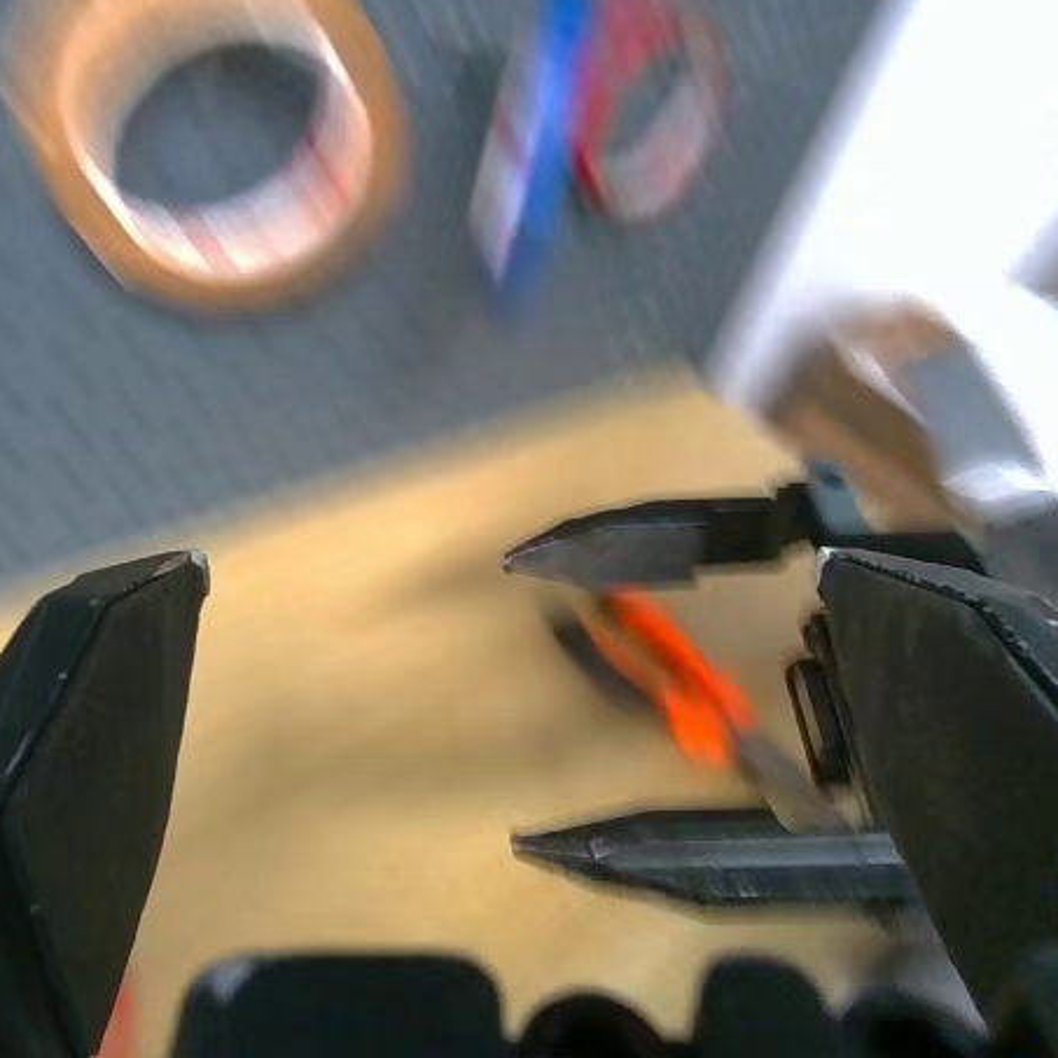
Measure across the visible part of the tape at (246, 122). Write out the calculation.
Physical size ≈ 12.7 cm
Endpoints: (17, 122), (405, 122)
Size in the image = 405 - 17 = 388 px
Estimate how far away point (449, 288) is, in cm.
41.2
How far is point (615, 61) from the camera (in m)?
0.382
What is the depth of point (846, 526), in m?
0.225
